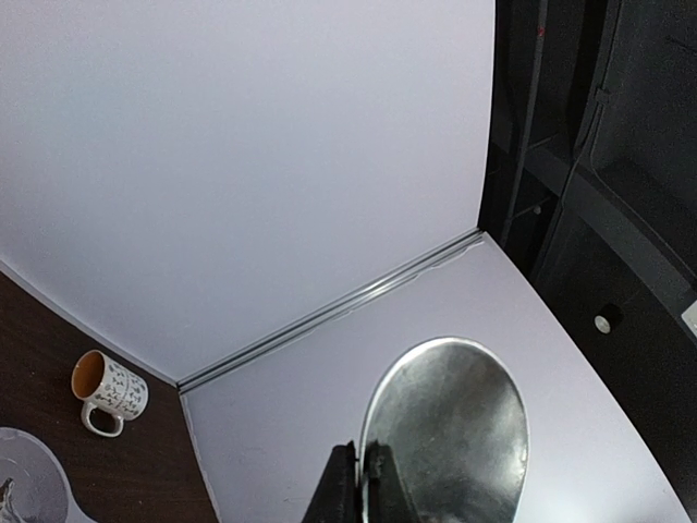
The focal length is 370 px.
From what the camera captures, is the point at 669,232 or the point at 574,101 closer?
the point at 669,232

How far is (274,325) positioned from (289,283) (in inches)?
5.95

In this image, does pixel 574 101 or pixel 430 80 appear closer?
pixel 430 80

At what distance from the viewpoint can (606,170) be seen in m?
1.996

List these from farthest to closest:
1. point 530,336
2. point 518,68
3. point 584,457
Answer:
point 518,68, point 530,336, point 584,457

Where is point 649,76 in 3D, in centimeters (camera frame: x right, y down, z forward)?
(173.8, -117.0, 149.0)

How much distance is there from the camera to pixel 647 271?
1723mm

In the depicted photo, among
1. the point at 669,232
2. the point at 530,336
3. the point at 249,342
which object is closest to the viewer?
the point at 530,336

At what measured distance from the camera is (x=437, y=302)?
937mm

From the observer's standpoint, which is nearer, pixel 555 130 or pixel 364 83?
pixel 364 83

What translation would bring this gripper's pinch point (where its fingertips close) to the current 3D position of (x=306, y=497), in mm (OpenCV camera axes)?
(-117, 450, 622)

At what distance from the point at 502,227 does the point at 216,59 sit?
294.9cm

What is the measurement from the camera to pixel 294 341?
94.2 cm

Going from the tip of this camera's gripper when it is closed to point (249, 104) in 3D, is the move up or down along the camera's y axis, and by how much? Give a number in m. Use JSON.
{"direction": "up", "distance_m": 0.300}

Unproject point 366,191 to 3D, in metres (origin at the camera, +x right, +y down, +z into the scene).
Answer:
(0.017, -0.166, 0.733)

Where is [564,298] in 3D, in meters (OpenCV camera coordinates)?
(1.902, 0.227, 3.014)

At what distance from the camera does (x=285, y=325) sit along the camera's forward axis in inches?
36.58

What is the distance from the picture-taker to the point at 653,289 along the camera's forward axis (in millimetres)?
1707

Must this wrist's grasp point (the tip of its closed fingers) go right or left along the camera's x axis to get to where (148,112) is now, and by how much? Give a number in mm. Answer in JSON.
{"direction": "left", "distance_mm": 286}

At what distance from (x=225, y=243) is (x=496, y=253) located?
2.337 feet

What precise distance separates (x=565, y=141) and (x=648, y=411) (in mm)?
2328

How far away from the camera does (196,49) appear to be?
15.14 inches

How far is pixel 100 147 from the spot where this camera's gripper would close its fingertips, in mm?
524

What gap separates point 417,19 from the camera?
0.495 metres

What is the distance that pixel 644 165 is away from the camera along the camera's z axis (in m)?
1.803

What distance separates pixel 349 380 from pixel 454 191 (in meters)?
0.532

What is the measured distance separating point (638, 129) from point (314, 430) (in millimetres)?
2459
